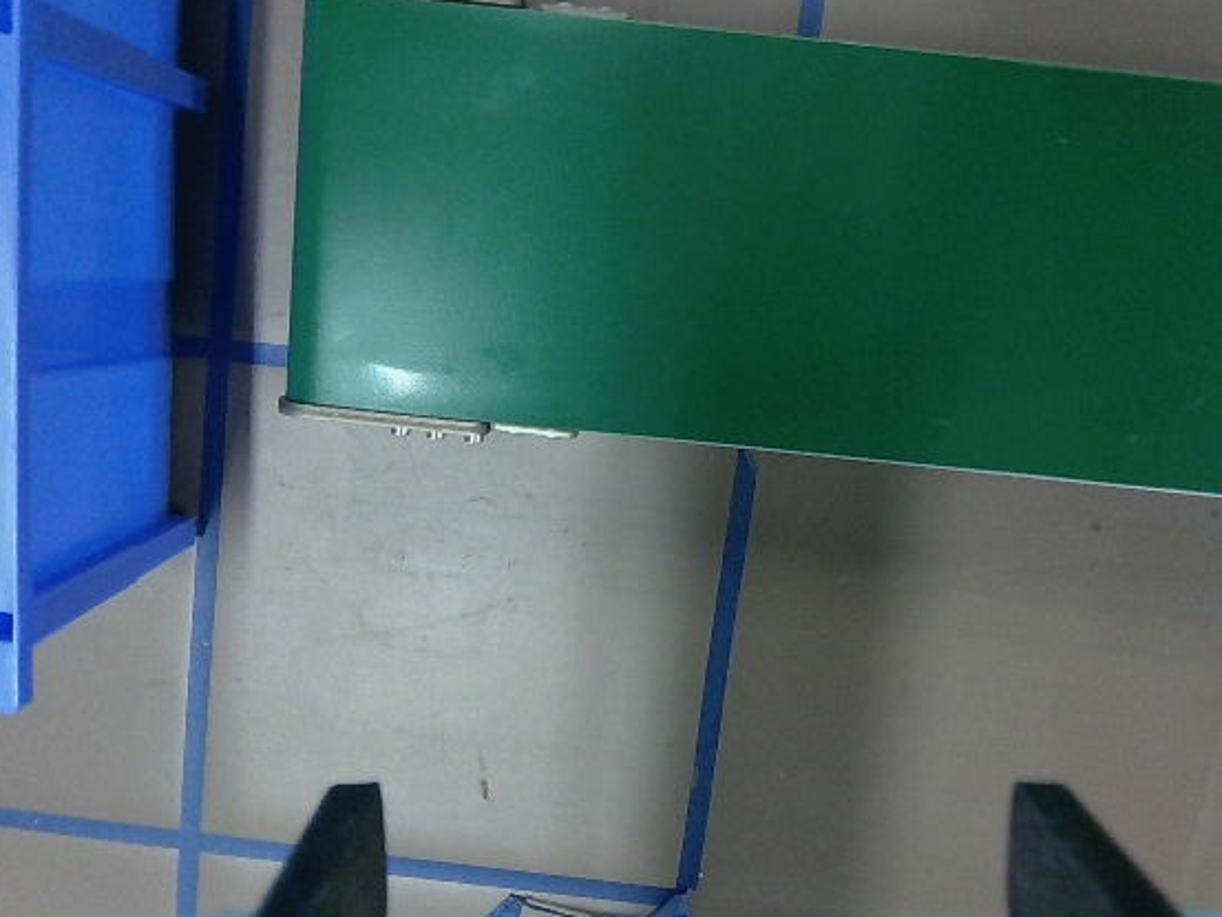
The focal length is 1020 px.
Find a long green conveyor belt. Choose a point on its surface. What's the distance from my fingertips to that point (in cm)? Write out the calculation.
Where the fingertips would meet: at (706, 802), depth ~ 16.0 cm
Long green conveyor belt: at (573, 222), depth ~ 38.0 cm
Forward = object depth - fingertip depth = 38.0 - 16.0 = 22.0 cm
Right of the fingertips ~ -3.2 cm
Down from the fingertips ~ -13.7 cm
Straight-line distance = sqrt(forward**2 + right**2 + down**2) = sqrt(22.0**2 + (-3.2)**2 + (-13.7)**2) = 26.1 cm
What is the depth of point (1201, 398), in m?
0.387
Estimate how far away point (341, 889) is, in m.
0.124
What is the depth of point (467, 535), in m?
0.467
